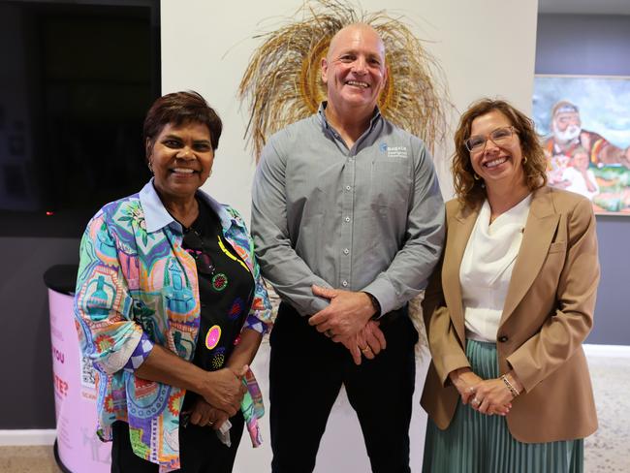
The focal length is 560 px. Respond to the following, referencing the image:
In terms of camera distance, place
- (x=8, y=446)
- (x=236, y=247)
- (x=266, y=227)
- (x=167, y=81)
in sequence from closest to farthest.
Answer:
(x=236, y=247)
(x=266, y=227)
(x=167, y=81)
(x=8, y=446)

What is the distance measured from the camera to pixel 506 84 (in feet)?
8.42

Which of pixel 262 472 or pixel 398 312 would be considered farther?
pixel 262 472

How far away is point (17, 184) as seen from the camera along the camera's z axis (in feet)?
9.04

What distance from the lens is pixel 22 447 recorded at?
3.01 metres

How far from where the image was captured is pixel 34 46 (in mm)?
2668

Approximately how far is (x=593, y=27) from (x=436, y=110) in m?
2.95

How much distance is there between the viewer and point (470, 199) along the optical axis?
1.77 meters

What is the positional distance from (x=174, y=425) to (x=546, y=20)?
15.1 feet

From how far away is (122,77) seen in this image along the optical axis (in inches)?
103

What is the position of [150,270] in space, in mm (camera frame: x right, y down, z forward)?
(-385, 81, 1302)

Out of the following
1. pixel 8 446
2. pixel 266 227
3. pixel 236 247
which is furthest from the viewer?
pixel 8 446

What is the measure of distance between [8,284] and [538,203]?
266 cm

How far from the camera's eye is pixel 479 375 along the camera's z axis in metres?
1.65

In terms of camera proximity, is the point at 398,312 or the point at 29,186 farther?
the point at 29,186

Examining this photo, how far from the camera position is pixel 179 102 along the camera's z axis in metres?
1.37

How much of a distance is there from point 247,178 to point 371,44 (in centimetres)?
101

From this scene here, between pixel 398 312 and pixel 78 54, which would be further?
pixel 78 54

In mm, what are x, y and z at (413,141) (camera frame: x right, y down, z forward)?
(328, -315, 1855)

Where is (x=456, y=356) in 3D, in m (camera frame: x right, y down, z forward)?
(0.42, 0.35, 1.64)

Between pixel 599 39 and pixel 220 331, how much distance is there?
459cm

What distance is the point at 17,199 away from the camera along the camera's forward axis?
2.77 meters

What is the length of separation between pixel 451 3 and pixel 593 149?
2.88m
